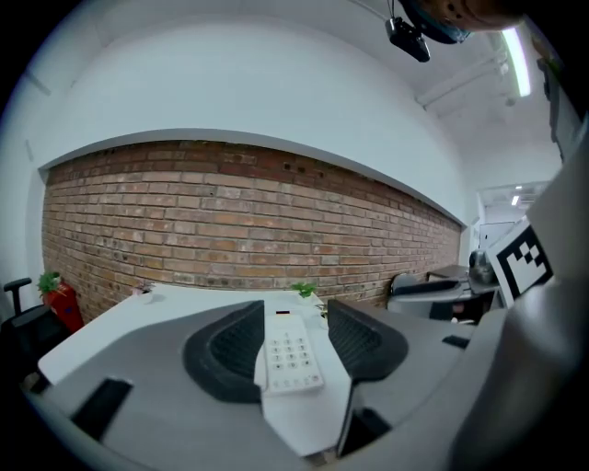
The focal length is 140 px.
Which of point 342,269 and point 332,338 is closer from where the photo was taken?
point 332,338

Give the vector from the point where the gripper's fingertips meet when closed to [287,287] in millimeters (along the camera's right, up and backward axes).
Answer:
(-47, -207, -549)

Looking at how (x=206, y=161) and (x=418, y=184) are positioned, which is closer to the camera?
(x=206, y=161)

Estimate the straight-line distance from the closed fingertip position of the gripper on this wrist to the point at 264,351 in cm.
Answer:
22.7

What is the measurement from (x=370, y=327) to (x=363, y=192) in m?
0.890

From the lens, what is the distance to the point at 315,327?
381mm

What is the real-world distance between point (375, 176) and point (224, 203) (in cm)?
83.2

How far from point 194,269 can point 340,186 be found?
33.66 inches

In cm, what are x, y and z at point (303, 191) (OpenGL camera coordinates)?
(3.9, 21.6, -67.6)

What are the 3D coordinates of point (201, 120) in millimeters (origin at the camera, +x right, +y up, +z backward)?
(-378, 461, -397)

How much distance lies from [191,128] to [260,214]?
472 millimetres

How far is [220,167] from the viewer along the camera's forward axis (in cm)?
55.7

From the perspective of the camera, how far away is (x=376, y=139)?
661mm

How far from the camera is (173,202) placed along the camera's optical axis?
1.637 ft

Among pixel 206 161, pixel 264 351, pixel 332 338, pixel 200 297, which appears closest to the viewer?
pixel 332 338

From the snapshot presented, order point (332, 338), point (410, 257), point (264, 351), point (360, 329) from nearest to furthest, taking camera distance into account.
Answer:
point (360, 329) → point (332, 338) → point (264, 351) → point (410, 257)

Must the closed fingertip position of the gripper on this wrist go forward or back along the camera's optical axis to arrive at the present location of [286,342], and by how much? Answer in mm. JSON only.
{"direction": "forward", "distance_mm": 148}

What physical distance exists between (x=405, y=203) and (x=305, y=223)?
89.2cm

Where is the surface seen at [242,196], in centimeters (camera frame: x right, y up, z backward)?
(-23.9, 17.4, -59.2)

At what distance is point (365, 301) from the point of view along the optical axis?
0.822 metres

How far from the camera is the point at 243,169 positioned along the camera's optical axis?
589mm

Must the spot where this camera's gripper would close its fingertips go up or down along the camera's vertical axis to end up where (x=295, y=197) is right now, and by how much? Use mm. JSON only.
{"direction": "up", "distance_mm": 237}

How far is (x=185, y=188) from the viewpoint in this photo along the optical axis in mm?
514

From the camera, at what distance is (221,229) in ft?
1.864

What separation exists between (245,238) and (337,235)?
0.473 metres

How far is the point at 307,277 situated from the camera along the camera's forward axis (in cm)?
69.1
